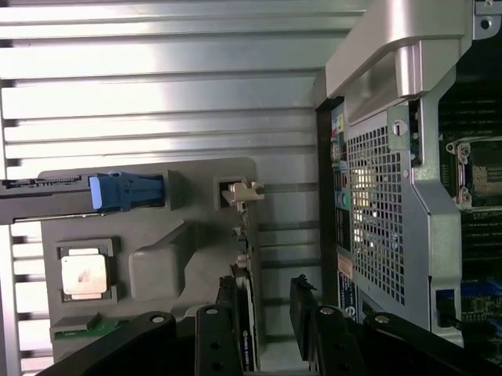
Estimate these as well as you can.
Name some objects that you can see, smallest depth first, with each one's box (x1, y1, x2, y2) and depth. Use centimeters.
black blue plastic part: [89, 172, 165, 212], 17.2 cm
green RAM module: [55, 318, 132, 340], 29.2 cm
square metal CPU: [61, 248, 107, 300], 29.3 cm

